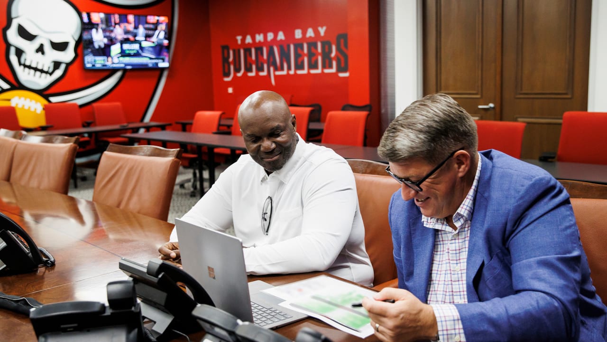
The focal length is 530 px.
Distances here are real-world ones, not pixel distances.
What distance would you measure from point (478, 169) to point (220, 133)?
5.56 metres

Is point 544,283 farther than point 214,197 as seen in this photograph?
No

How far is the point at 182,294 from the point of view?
4.00 ft

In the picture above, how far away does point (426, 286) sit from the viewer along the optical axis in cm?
137

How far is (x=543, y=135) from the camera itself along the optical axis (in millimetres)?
5320

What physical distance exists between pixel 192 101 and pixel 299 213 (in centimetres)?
808

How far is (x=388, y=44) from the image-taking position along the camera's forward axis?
7000 millimetres

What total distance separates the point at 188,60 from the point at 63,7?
2.17 metres

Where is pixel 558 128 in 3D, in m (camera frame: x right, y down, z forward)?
(2.48, -0.42, 5.20)

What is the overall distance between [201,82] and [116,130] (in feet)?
7.49

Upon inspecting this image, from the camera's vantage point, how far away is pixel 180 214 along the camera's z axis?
5.50 metres

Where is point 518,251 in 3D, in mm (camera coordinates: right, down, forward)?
(470, 175, 1165)

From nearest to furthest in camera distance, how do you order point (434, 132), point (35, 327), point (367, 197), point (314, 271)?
point (35, 327) < point (434, 132) < point (314, 271) < point (367, 197)

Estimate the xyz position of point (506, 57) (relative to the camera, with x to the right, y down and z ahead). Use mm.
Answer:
(2074, -1154, 5441)

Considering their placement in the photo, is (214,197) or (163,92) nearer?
(214,197)

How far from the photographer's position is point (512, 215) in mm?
1190

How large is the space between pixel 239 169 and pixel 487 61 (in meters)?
4.32

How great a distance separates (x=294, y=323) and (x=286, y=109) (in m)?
0.89

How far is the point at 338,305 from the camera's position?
133cm

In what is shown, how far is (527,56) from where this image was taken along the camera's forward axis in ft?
17.3

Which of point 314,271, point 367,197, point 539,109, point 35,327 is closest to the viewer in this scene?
point 35,327

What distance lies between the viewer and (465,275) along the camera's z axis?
1294 mm

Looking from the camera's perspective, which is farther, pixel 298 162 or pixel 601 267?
pixel 298 162
